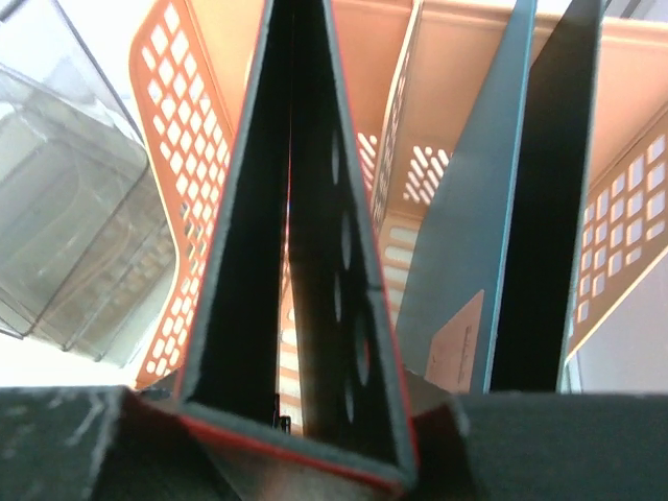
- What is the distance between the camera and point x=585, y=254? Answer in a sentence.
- Point x=585, y=254 lies at roughly 35.8 cm from the camera.
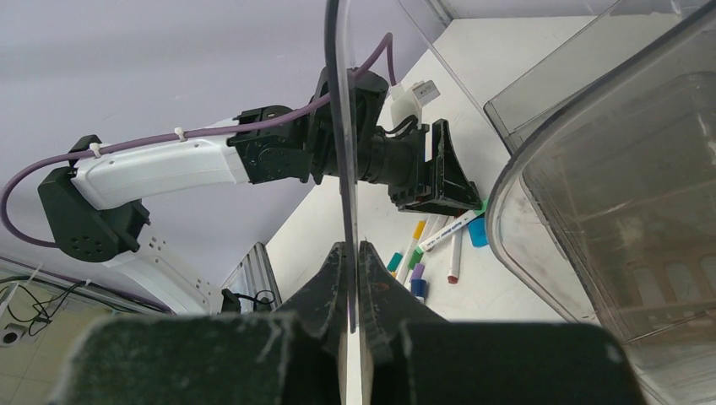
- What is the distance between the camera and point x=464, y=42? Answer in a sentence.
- Point x=464, y=42 lies at roughly 75.8 cm from the camera.
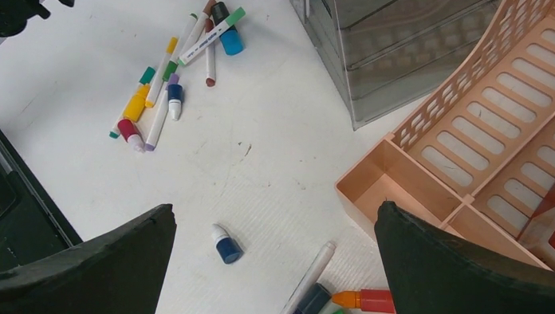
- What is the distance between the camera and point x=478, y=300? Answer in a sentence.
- Point x=478, y=300 lies at roughly 7.3 cm from the camera.
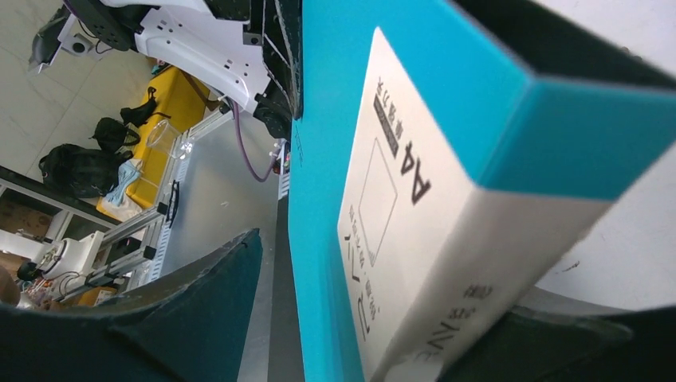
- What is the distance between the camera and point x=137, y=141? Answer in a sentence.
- Point x=137, y=141 lies at roughly 243.8 cm from the camera.
